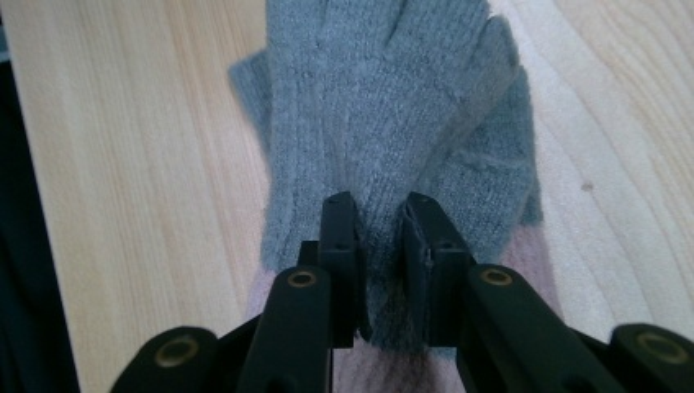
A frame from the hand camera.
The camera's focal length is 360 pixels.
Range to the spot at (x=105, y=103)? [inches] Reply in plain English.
From the viewpoint of this photo, the spot at (x=105, y=103) is 6.5 inches away.
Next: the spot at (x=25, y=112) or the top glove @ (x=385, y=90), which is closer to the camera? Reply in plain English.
Between the spot at (x=25, y=112) and the top glove @ (x=385, y=90), the one that comes first in depth is the top glove @ (x=385, y=90).
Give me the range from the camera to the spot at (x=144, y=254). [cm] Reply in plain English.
The depth of the spot at (x=144, y=254) is 15.9 centimeters.
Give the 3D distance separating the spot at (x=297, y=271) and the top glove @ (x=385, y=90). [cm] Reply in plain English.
As the crow flies, the spot at (x=297, y=271) to the top glove @ (x=385, y=90) is 4.8 centimeters.
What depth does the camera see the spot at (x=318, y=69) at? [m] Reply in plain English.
The spot at (x=318, y=69) sits 0.092 meters from the camera.
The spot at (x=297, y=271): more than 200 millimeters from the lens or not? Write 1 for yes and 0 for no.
0
